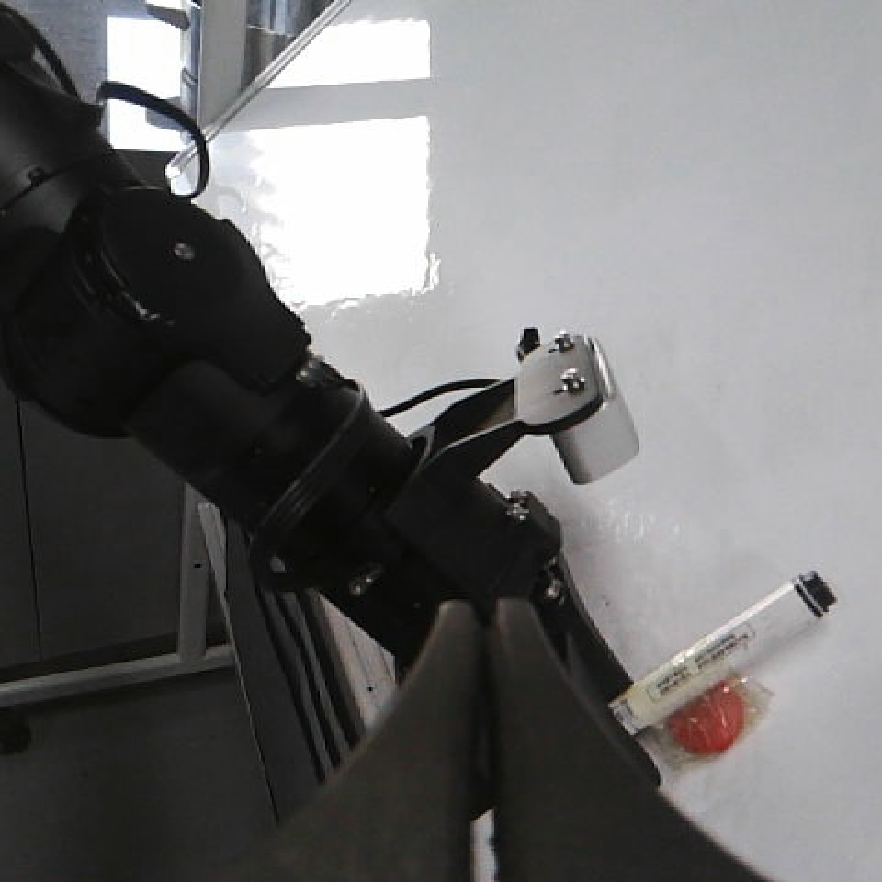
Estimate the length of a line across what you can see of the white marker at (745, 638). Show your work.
Actual span ≈ 8.7 cm
Edges: (618, 721), (826, 586)
Span in the image = √((826 - 618)² + (721 - 586)²) = 248 px
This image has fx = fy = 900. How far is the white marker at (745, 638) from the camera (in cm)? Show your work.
Depth = focal length × actual span / span in the image = 900 × 8.7 / 248 = 31.6 cm
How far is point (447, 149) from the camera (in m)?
0.569
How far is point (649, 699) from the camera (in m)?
0.322
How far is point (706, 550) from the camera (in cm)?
34.8
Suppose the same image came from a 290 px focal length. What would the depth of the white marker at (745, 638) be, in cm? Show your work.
Depth = focal length × actual span / span in the image = 290 × 8.7 / 248 = 10.2 cm
